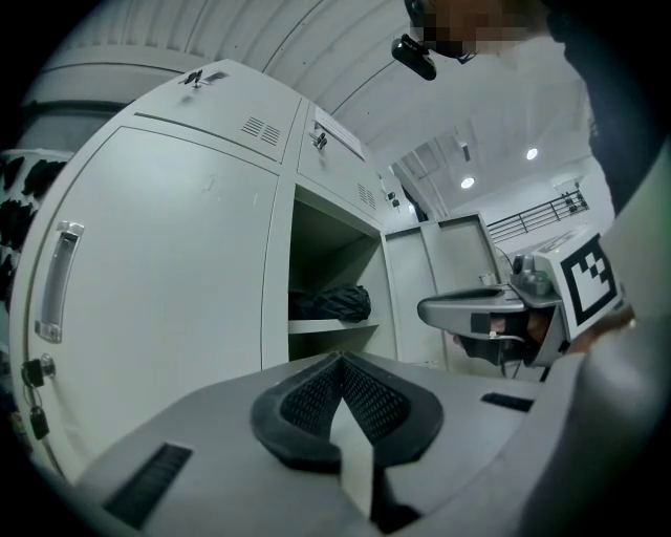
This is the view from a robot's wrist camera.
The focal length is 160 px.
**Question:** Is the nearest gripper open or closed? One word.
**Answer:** Closed

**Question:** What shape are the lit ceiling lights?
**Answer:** Round

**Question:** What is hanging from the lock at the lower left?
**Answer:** A set of keys

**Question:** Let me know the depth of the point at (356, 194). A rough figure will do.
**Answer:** 364 millimetres

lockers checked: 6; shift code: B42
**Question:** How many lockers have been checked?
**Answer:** 6 lockers

